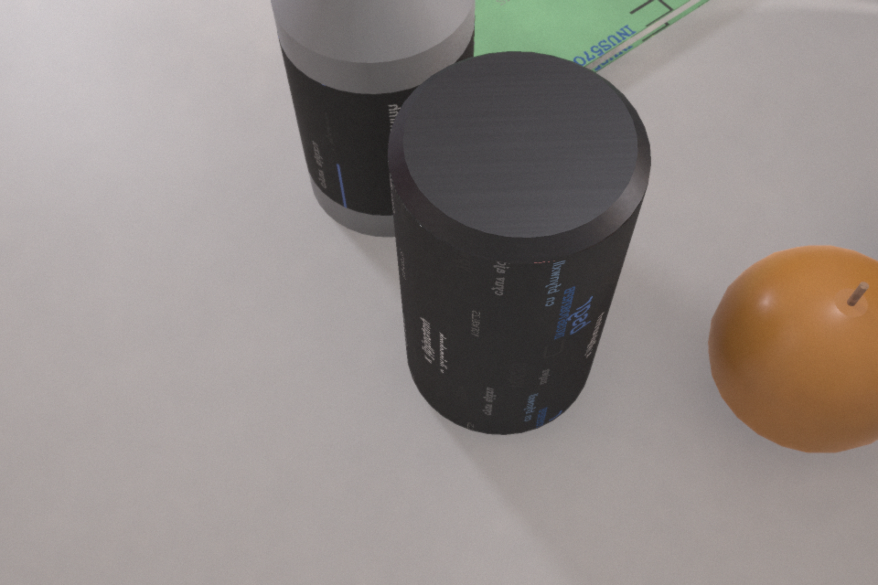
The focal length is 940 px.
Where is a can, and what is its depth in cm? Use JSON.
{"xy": [511, 231], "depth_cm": 21.9}
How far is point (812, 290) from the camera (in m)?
0.281
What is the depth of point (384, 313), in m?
0.347
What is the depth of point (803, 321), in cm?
27.7
